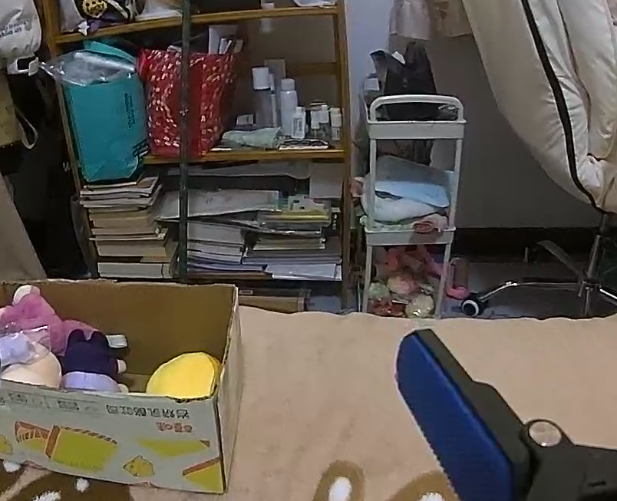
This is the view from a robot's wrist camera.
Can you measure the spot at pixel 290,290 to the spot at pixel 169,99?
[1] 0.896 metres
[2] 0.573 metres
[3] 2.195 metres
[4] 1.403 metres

2

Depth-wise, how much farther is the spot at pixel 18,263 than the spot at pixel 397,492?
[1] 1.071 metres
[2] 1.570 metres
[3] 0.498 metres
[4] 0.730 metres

4

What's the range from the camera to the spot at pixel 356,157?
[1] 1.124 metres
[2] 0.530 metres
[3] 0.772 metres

1

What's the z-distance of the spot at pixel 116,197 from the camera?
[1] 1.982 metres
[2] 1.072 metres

2

